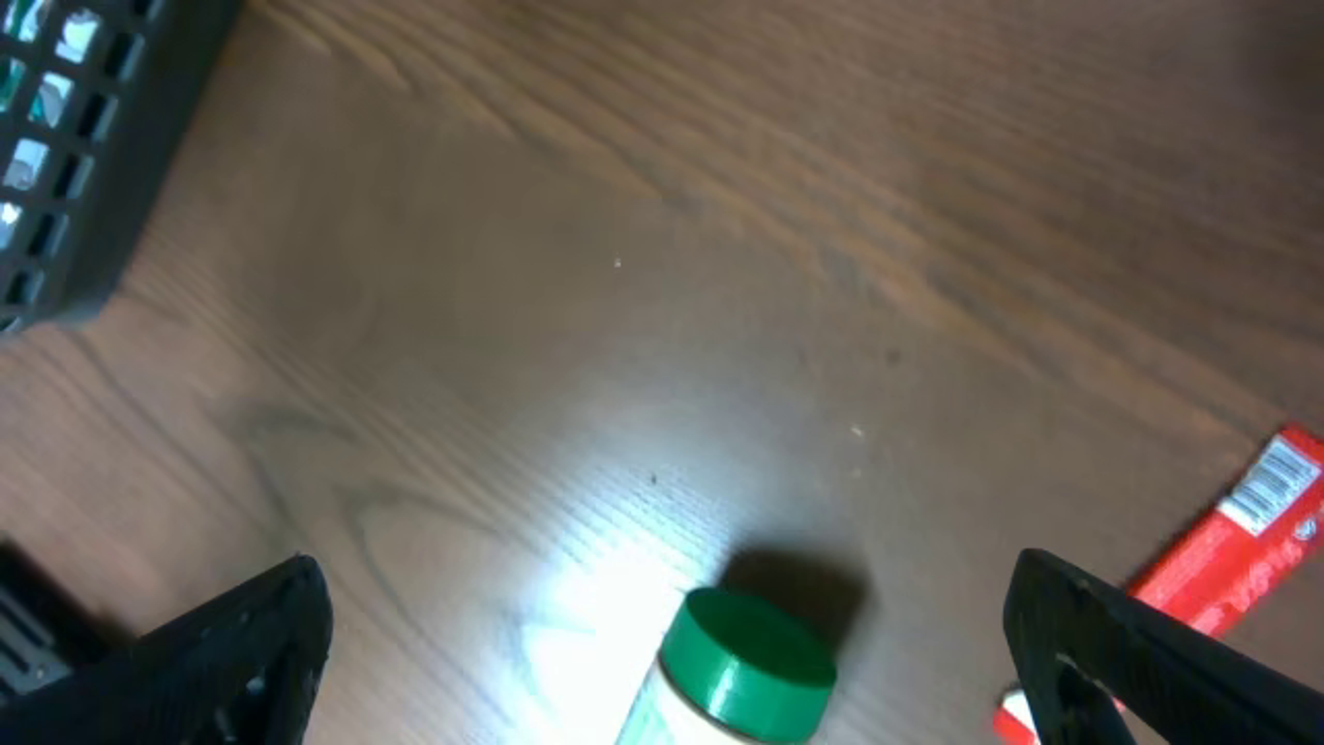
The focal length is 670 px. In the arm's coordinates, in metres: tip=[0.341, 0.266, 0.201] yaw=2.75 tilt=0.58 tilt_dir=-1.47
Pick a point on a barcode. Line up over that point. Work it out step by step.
Barcode: at (1285, 472)
Spot straight below the gripper: (799, 483)
Offset right in the image ≈ 0.171 m
Offset up in the image ≈ 0.009 m
Image right, in the arm's axes = (cos(yaw), sin(yaw)) = (cos(2.75), sin(2.75)) = (-0.924, 0.382)
Image up, in the arm's axes = (-sin(yaw), cos(yaw)) = (-0.382, -0.924)
Move = offset right × image right + offset up × image up = 0.171 × (-0.924, 0.382) + 0.009 × (-0.382, -0.924) = (-0.161, 0.057) m
Goal = tip + move = (0.341, 0.266) + (-0.161, 0.057) = (0.180, 0.323) m
Length of the move = √((-0.161)² + 0.057²) = 0.171 m
Lined up to begin with (within 0.02 m)? 0.171 ≥ 0.02, so no
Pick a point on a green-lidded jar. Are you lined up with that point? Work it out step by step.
Green-lidded jar: at (741, 675)
Spot straight below the gripper: (799, 483)
Offset right in the image ≈ -0.014 m
Offset up in the image ≈ -0.062 m
Image right, in the arm's axes = (cos(yaw), sin(yaw)) = (cos(2.75), sin(2.75)) = (-0.924, 0.382)
Image up, in the arm's axes = (-sin(yaw), cos(yaw)) = (-0.382, -0.924)
Move = offset right × image right + offset up × image up = -0.014 × (-0.924, 0.382) + (-0.062) × (-0.382, -0.924) = (0.037, 0.052) m
Goal = tip + move = (0.341, 0.266) + (0.037, 0.052) = (0.378, 0.318) m
Length of the move = √(0.037² + 0.052²) = 0.064 m
Lined up (within 0.02 m)? 0.064 ≥ 0.02, so no
